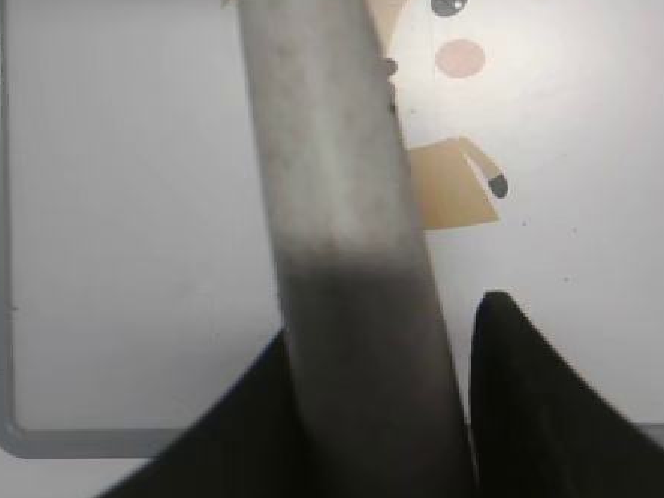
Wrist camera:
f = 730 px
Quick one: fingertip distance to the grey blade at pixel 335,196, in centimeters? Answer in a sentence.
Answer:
The straight-line distance between the gripper tips and the grey blade at pixel 335,196 is 4.5 centimeters.
